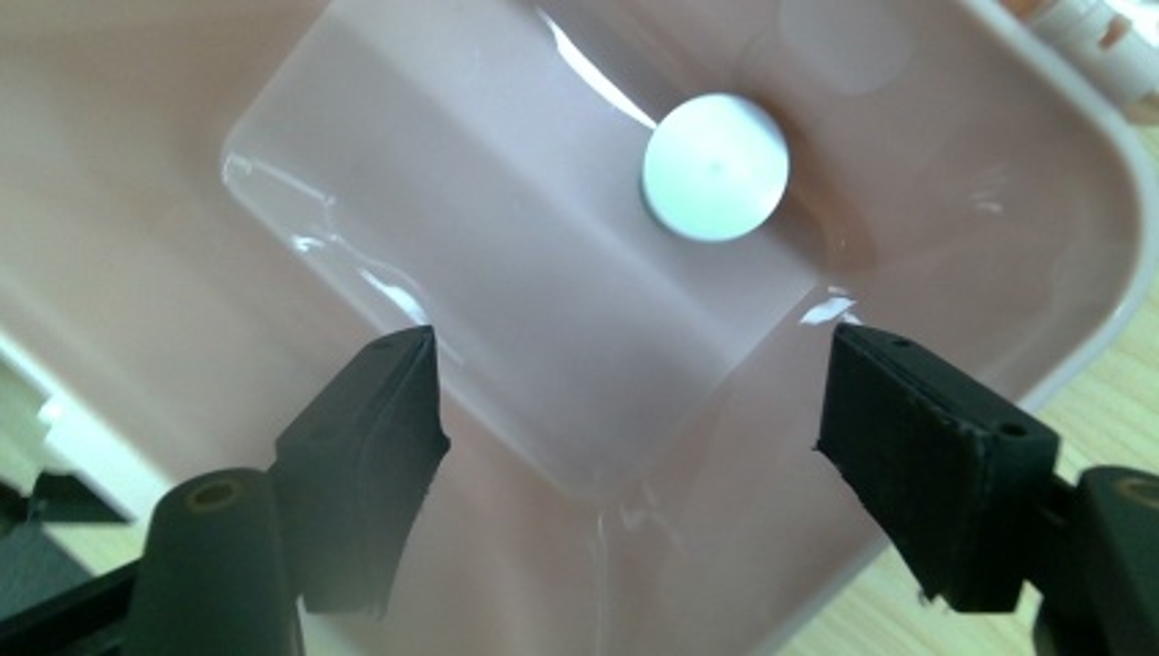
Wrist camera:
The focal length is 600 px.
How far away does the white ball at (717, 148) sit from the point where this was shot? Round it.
Roughly 6 inches from the viewpoint.
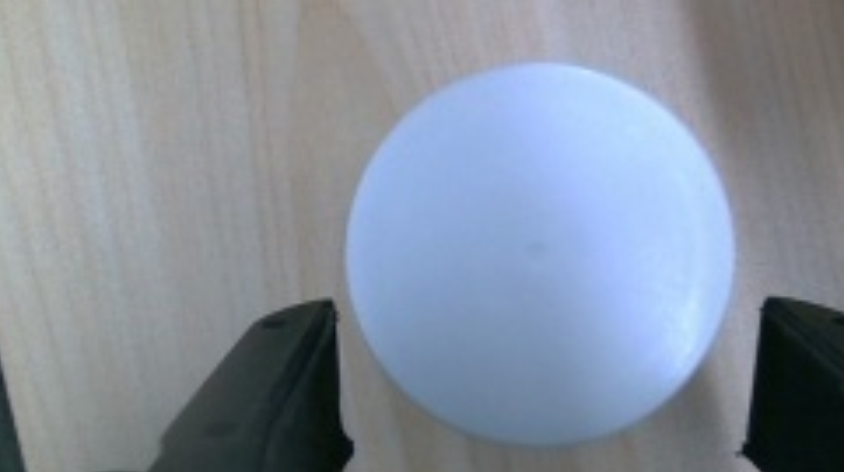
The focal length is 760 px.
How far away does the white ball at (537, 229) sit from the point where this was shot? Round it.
Roughly 3 inches from the viewpoint.
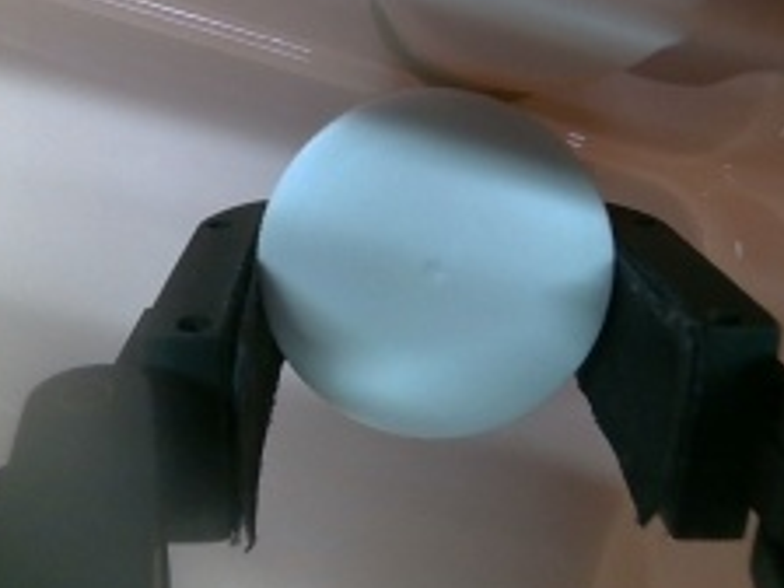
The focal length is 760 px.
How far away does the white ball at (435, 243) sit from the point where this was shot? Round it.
Roughly 3 inches from the viewpoint.
